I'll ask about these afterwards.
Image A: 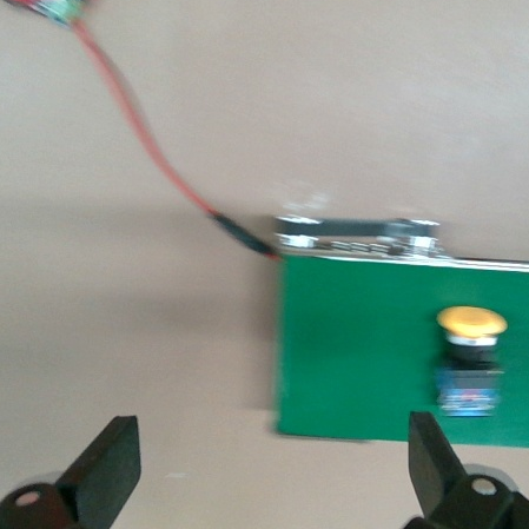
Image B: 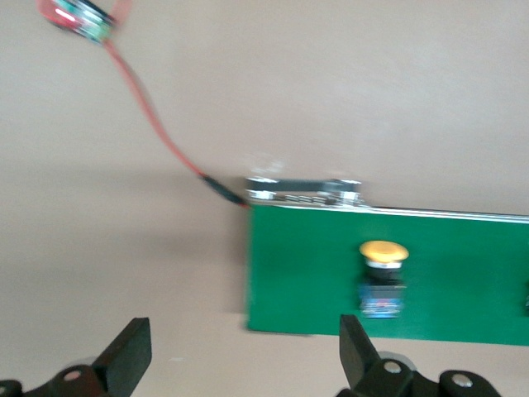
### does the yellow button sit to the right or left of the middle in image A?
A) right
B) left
A

